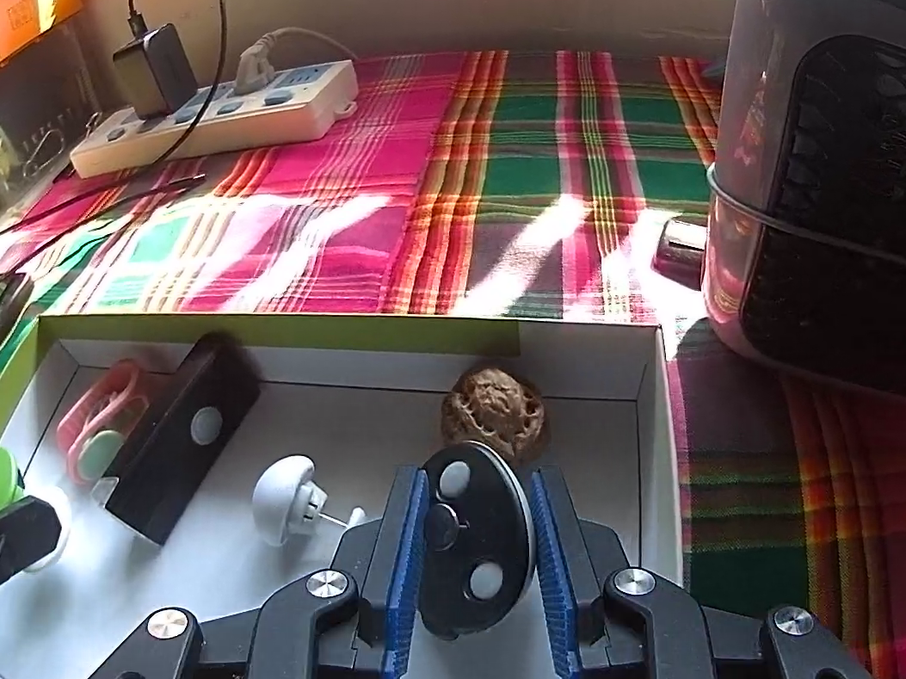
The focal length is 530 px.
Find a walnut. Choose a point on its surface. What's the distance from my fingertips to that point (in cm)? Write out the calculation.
Where the fingertips would meet: at (477, 495), depth ≈ 12.9 cm
Walnut: at (498, 410), depth ≈ 13.8 cm
Ahead = object depth − fingertip depth = 13.8 − 12.9 = 0.9 cm
Right of the fingertips ≈ 0.6 cm
Down from the fingertips ≈ -2.0 cm
Total distance = √(ahead² + right² + down²) = √(0.9² + 0.6² + (-2.0)²) = 2.3 cm
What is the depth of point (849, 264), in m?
0.111
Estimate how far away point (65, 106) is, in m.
0.400
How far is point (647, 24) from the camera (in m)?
0.353
